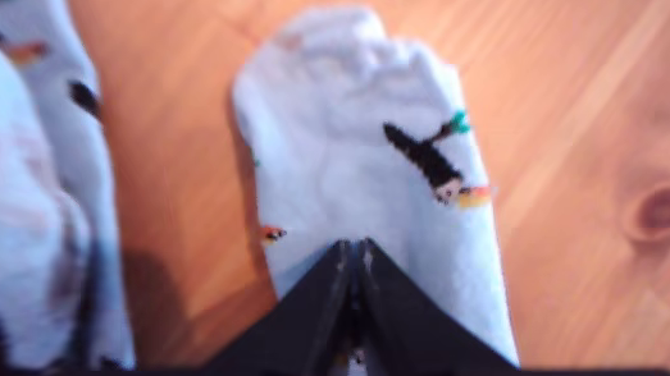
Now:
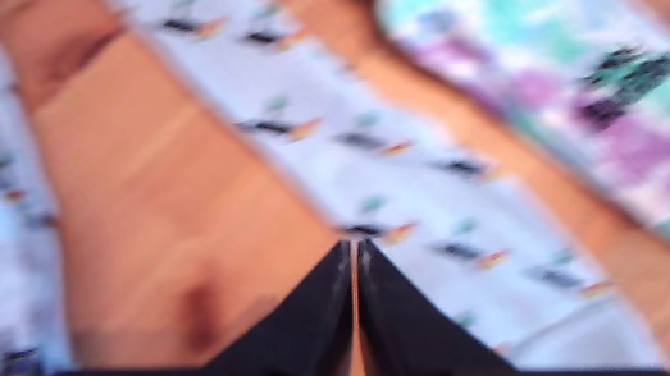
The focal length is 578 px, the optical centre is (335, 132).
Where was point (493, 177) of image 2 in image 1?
out of view
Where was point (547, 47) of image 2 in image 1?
out of view
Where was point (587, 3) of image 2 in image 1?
out of view
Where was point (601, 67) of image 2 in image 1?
out of view
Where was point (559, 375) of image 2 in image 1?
on the gripper
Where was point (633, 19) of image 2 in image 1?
out of view
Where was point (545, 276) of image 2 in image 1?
out of view
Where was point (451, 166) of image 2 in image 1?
out of view
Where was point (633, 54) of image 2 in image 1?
out of view
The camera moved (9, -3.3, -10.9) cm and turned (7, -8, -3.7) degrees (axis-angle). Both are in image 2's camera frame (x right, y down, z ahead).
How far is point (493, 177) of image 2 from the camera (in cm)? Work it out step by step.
In image 1: out of view, so can't triangulate
Depth ≈ 26.1 cm
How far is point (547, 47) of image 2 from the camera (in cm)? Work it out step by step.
In image 1: out of view, so can't triangulate
Depth ≈ 26.5 cm
